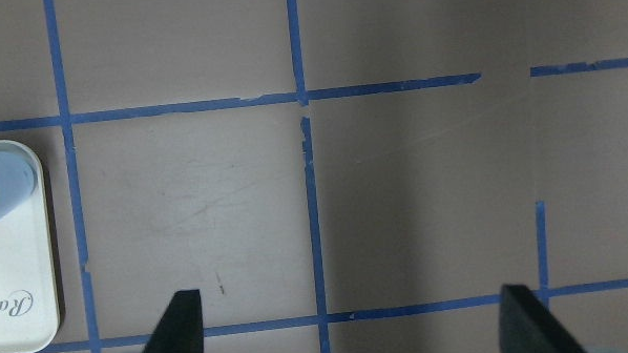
Euclidean distance, fingertips → the IKEA cup (cm)?
39.7

